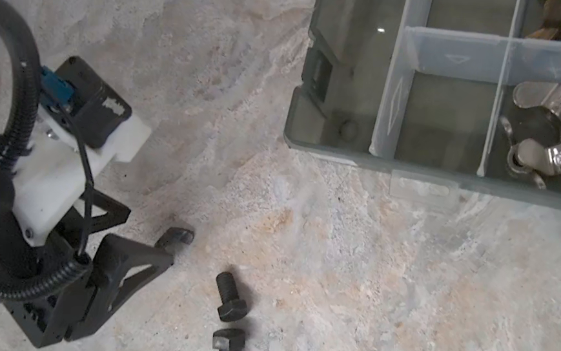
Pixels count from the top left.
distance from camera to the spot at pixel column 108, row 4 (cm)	47.2
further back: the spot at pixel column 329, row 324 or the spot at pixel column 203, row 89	spot at pixel column 203, row 89
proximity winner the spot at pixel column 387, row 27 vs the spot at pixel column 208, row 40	spot at pixel column 387, row 27
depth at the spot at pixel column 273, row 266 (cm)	34.4
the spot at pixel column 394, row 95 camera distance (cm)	28.5
